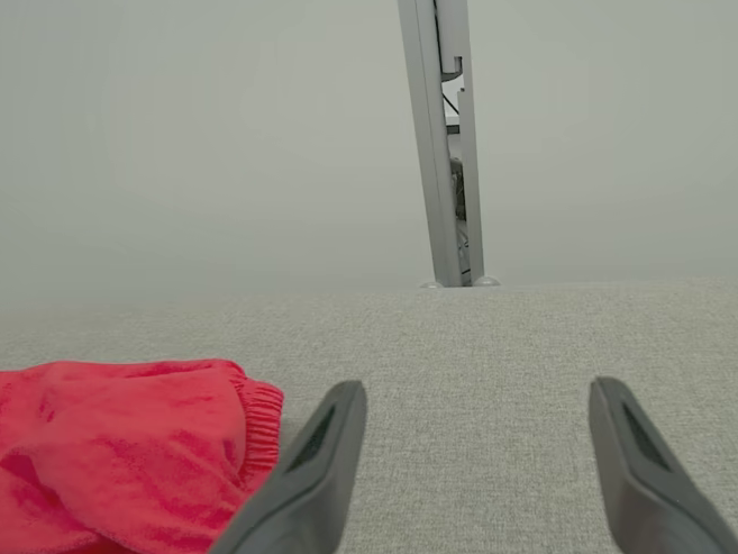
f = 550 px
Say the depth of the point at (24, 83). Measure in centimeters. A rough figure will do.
About 77 centimeters from the camera.
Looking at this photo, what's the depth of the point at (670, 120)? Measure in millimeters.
I'd estimate 598 millimeters.
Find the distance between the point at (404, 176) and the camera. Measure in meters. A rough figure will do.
0.70 meters or so.
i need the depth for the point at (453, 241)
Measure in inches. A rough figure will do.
About 28 inches from the camera.
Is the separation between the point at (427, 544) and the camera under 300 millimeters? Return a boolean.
True
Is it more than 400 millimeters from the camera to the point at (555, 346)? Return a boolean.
False
